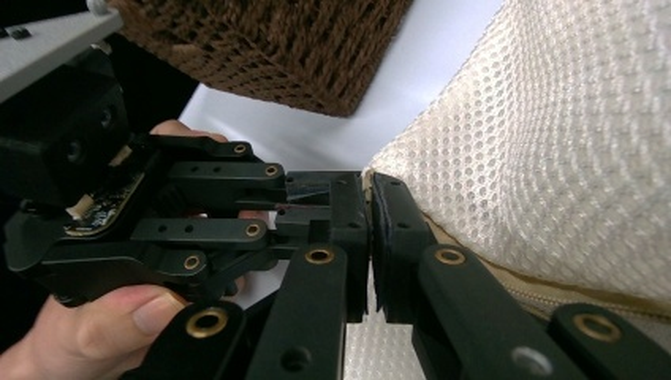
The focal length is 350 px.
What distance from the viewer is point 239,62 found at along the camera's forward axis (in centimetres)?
21.1

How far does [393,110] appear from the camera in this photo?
190mm

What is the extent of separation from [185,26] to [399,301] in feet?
0.617

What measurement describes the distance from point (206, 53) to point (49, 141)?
0.147 meters

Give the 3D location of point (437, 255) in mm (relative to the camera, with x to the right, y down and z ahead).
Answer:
(21, 14, 72)

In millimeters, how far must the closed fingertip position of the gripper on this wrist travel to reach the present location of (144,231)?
76

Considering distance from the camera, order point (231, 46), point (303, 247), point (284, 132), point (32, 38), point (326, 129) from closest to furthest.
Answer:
point (303, 247) < point (32, 38) < point (231, 46) < point (326, 129) < point (284, 132)

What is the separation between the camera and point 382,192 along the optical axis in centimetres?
9.5

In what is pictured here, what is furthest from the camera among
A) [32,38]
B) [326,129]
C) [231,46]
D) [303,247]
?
[326,129]

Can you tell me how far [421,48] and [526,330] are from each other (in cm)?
17.3

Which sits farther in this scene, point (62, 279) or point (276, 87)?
point (276, 87)

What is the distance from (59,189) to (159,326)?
5.5cm

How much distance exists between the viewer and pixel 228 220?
0.395ft

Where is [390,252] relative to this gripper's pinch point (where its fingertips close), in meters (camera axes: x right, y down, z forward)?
(0.003, 0.007, -0.035)

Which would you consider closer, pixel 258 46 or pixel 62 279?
pixel 62 279

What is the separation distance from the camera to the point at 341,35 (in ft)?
0.605

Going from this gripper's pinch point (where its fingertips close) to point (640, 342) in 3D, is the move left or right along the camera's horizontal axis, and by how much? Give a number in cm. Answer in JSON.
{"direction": "right", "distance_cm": 3.8}

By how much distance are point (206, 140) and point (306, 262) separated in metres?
0.100

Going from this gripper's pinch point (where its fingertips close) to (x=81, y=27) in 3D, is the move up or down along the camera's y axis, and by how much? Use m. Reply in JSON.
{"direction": "up", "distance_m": 0.056}

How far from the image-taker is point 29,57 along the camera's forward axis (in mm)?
93

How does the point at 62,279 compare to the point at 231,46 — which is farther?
the point at 231,46

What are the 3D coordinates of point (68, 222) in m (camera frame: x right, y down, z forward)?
(-0.091, 0.011, 0.117)

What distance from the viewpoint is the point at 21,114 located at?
98mm

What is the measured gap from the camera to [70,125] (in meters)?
0.102

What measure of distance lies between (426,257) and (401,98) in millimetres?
135

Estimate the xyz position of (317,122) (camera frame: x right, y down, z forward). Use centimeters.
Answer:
(-1.2, -4.5, 23.1)

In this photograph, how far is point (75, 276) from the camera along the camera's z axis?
11.5 centimetres
